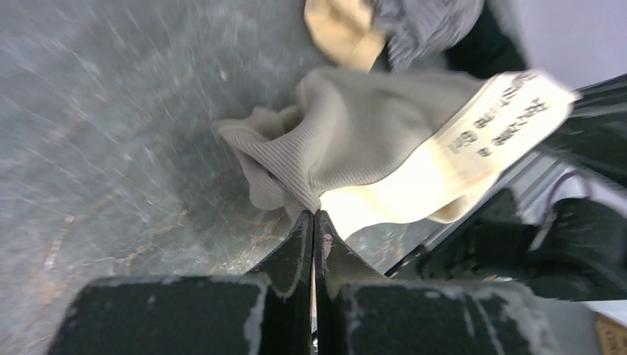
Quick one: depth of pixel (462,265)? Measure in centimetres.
Somewhere near 36 cm.
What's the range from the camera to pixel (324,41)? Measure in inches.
Pixel (324,41) sits about 11 in away.
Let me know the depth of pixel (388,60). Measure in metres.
0.33 m.
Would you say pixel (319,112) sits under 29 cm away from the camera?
yes
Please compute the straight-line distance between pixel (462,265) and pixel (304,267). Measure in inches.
Close to 13 in.
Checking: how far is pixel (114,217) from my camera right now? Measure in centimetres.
Looks like 21 cm.
